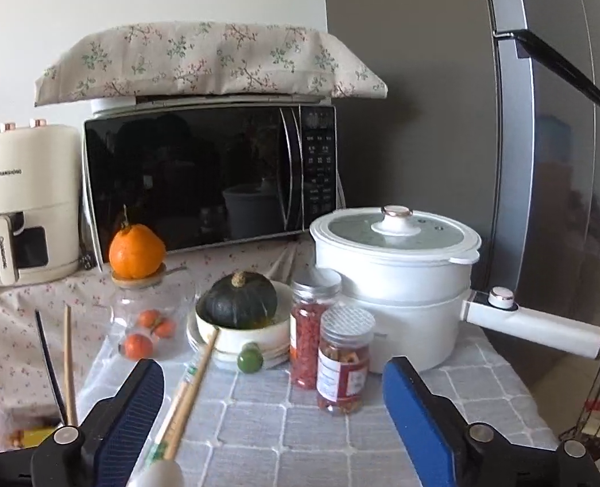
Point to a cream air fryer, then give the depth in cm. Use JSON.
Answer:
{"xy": [23, 205], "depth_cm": 46.8}

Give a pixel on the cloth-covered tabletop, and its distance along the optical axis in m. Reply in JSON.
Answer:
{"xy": [301, 469], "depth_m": 0.299}

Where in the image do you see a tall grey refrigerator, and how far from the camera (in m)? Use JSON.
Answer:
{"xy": [473, 96], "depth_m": 0.544}

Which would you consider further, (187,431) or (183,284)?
(183,284)

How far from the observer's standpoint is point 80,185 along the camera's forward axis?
1.897ft

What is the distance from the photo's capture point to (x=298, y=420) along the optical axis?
0.367 meters

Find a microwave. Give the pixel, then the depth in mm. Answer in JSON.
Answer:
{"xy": [205, 177], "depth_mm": 568}

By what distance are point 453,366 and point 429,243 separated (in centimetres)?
18.2

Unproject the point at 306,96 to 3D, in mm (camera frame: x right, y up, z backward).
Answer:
(14, 267, -601)

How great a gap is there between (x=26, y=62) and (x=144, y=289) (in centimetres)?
68.2

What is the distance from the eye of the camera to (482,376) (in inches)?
16.42

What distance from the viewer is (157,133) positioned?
50.7 cm

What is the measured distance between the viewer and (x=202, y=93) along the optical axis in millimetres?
511

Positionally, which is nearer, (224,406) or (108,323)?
(224,406)

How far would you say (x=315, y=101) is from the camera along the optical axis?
62.3 cm

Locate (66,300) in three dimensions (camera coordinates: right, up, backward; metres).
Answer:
(-0.420, -0.096, -0.532)

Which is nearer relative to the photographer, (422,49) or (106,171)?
(106,171)

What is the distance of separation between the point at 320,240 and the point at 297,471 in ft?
0.880

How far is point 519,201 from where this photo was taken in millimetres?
505

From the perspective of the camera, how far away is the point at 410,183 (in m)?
0.732

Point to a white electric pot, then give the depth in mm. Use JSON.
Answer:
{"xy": [393, 280], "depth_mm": 382}

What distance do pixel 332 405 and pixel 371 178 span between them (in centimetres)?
60.3
